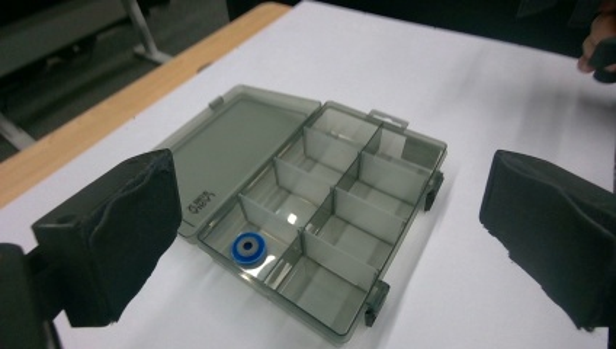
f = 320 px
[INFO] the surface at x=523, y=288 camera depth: 24.6 cm
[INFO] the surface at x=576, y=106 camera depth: 37.6 cm
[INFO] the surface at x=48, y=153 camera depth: 38.8 cm
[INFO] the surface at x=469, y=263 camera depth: 26.0 cm
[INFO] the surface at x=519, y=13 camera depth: 32.2 cm
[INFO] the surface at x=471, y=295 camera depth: 24.4 cm
